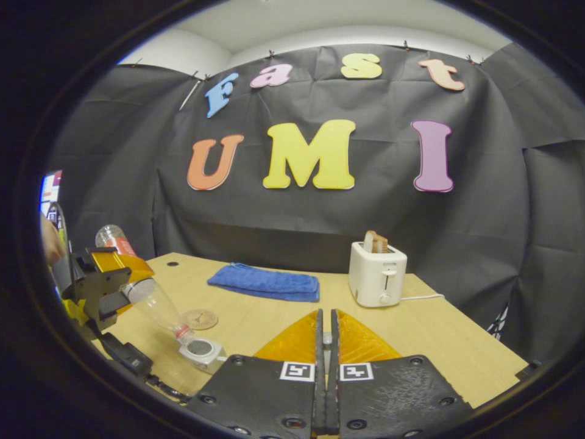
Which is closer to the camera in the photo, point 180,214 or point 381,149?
point 381,149

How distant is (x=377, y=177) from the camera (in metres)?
0.585

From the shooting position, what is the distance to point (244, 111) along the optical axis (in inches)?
31.96

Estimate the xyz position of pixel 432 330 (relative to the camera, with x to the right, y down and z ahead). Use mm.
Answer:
(277, 267, 265)

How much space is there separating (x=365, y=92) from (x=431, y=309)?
2.960ft

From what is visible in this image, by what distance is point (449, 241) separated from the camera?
1.596ft

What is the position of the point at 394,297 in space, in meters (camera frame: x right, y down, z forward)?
(0.244, 0.223, 0.399)

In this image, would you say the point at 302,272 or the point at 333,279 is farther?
the point at 302,272

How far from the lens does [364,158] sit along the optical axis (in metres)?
0.604

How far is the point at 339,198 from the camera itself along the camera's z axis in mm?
643

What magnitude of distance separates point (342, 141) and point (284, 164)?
0.777 feet

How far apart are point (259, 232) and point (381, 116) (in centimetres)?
68.0

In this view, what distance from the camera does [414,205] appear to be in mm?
535

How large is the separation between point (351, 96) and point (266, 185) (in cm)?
54.9

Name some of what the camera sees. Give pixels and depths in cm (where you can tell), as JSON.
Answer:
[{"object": "white toaster", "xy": [377, 275], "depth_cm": 40.3}, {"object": "bottle", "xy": [152, 299]}, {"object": "folded blue towel", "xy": [265, 283], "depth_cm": 55.4}]

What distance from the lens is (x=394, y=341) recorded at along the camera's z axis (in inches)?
10.46

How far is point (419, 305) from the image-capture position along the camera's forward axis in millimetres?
385

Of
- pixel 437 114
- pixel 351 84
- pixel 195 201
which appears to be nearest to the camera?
pixel 437 114
